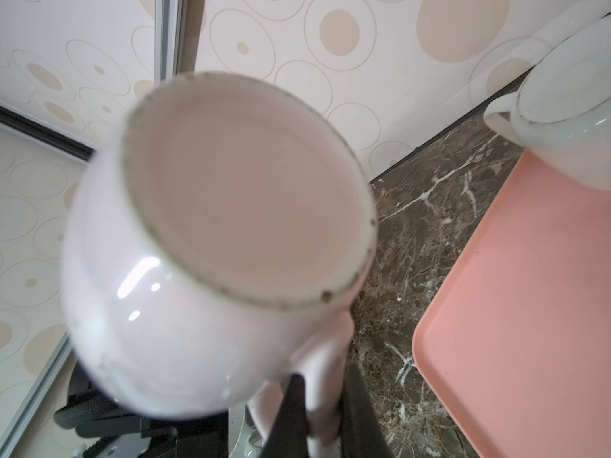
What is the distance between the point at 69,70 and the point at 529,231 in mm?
810

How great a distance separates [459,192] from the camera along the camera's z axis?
13.13 inches

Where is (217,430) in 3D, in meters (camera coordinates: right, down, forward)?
(-0.082, 0.178, 0.264)

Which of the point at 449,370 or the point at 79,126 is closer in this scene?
the point at 449,370

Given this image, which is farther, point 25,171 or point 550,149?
point 25,171

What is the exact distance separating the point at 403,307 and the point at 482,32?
0.35 metres

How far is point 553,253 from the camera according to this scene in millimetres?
212

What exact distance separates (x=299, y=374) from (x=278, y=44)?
45.1 centimetres

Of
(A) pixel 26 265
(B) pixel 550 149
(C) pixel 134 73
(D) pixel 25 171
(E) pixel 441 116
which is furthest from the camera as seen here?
(D) pixel 25 171

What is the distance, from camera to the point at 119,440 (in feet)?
0.81

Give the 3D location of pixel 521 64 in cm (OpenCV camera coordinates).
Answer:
(28.7, -20.5, 32.8)

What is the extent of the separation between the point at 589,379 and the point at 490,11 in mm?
368

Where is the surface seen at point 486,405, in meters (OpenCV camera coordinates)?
(0.155, 0.141, 0.219)

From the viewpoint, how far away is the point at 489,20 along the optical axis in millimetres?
307

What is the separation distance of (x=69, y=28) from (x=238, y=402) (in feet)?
2.18

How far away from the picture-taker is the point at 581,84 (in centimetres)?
16.0

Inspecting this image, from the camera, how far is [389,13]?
333 millimetres

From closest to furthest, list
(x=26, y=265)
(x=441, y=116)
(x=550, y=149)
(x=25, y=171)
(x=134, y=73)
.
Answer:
(x=550, y=149)
(x=441, y=116)
(x=134, y=73)
(x=26, y=265)
(x=25, y=171)

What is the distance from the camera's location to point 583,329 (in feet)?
0.59

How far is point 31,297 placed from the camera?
67.2cm

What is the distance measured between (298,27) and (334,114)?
146mm

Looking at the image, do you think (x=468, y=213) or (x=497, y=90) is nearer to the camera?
(x=468, y=213)

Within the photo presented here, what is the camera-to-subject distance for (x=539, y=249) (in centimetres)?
22.3
